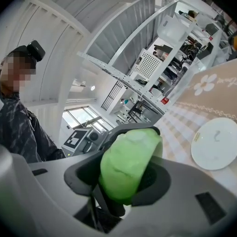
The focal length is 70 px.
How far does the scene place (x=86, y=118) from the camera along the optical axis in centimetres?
523.7

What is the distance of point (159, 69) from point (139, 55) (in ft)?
0.721

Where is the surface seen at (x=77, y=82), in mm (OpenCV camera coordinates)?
(-3011, -2665, 4354)

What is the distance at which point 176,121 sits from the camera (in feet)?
1.050

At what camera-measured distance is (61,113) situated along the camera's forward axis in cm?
184.1

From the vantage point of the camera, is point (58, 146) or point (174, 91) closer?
point (174, 91)

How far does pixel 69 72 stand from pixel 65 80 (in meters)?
0.217

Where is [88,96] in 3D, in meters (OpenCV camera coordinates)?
(-3.022, -2.143, 6.476)

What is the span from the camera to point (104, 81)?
6145 millimetres

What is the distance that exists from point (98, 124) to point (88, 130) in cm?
553.1

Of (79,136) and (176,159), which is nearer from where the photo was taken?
(79,136)

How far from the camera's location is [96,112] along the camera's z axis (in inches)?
248.73

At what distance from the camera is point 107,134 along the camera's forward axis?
0.161 metres

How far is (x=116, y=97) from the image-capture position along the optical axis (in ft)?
20.992

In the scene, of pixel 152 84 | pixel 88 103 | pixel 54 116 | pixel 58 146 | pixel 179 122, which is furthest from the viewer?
pixel 88 103

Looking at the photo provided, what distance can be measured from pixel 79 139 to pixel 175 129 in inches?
15.81

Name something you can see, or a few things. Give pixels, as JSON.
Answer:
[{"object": "plate", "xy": [215, 143]}]

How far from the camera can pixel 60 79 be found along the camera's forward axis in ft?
4.360
